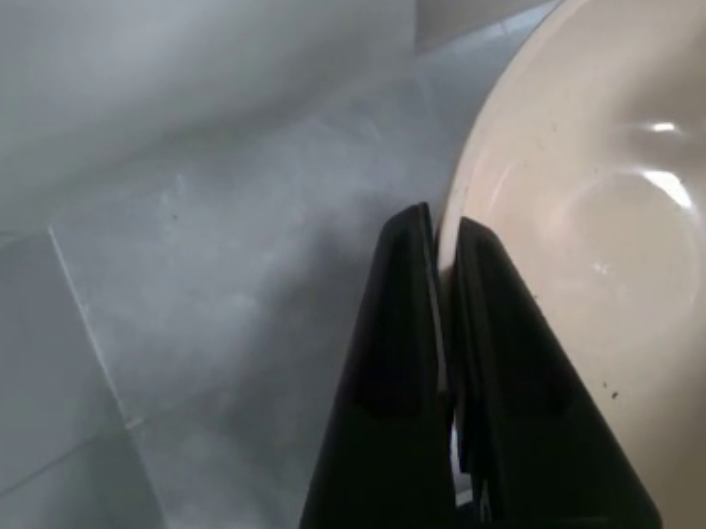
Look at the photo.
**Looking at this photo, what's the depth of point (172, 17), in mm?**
288 millimetres, roughly.

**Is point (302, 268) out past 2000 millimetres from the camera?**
nope

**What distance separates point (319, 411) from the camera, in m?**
0.742 metres or so.

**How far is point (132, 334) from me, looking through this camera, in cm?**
73.9 centimetres, roughly.

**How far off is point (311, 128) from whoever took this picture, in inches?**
Point (311, 128) sits about 28.1 inches away.

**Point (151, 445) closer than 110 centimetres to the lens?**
yep

